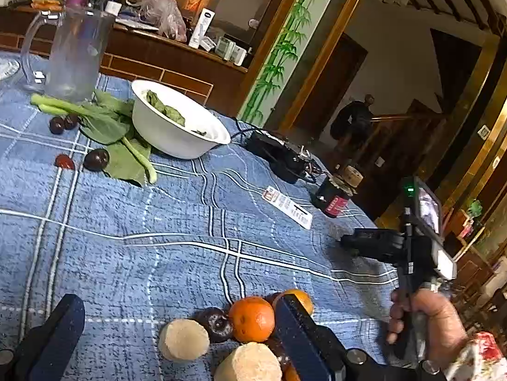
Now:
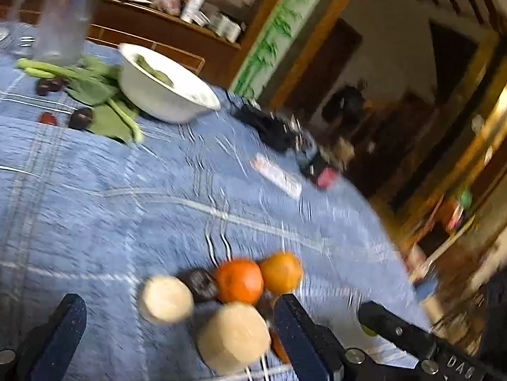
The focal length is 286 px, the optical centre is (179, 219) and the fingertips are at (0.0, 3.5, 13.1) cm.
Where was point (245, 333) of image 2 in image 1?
[258, 367]
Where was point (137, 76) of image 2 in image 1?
[149, 114]
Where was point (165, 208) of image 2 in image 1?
[181, 251]
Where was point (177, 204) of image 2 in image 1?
[192, 245]
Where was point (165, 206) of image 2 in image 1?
[181, 249]
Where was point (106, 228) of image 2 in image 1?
[126, 273]
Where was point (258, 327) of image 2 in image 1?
[269, 362]
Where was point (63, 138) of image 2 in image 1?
[80, 182]
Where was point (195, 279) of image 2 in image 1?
[210, 318]
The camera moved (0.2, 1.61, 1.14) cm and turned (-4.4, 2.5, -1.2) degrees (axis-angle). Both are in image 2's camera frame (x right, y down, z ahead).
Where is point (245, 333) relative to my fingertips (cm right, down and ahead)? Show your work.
Same point in image 1: (258, 367)
Lens distortion: too large to triangulate
Depth by eye: about 15.0 cm
Right of the camera: about 3.7 cm
Down from the camera: about 6.4 cm
Offset = (right, down, depth) - fingertips = (3.7, 6.4, 15.0) - (0.0, 3.5, 13.1) = (3.7, 2.9, 1.9) cm
Between the fingers? no
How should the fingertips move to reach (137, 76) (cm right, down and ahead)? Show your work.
Same point in image 1: (149, 114)
Lens distortion: too large to triangulate
Depth by eye: about 29.2 cm
Right of the camera: about -4.7 cm
Down from the camera: about -16.2 cm
Offset = (right, down, depth) - fingertips = (-4.7, -16.2, 29.2) - (0.0, 3.5, 13.1) = (-4.7, -19.7, 16.1) cm
Between the fingers? no
